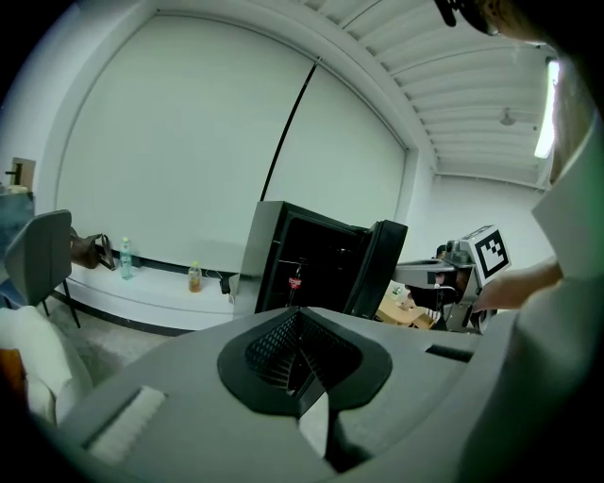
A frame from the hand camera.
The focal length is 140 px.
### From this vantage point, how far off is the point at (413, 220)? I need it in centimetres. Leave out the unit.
176.5

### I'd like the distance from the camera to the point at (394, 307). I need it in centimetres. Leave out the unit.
127.3

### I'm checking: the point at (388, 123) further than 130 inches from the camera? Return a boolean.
false

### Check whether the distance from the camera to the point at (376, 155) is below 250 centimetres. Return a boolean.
true

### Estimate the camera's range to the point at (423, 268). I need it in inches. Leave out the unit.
6.6

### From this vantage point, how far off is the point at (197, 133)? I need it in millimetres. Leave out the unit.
649

